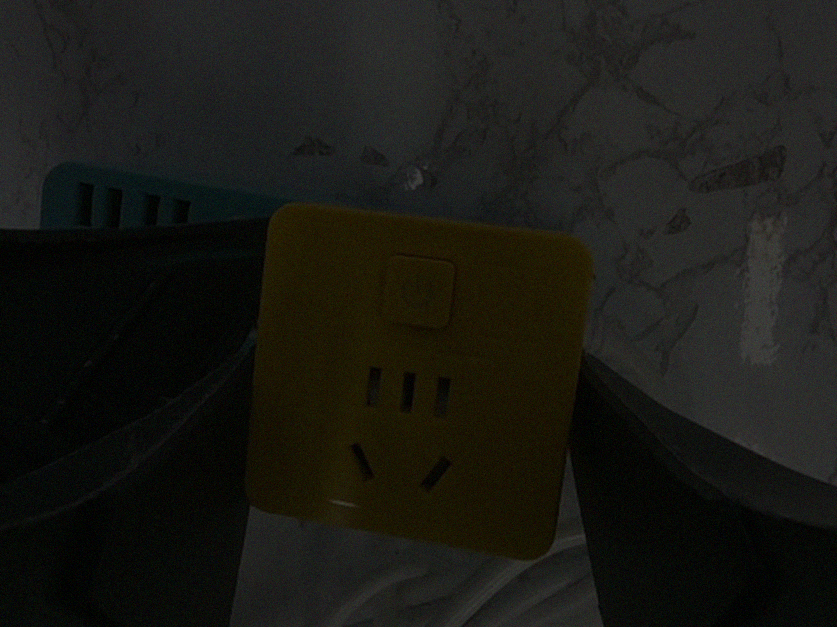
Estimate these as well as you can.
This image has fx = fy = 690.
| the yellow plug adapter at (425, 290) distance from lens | 12.4 cm |
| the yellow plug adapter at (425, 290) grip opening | 5.8 cm |
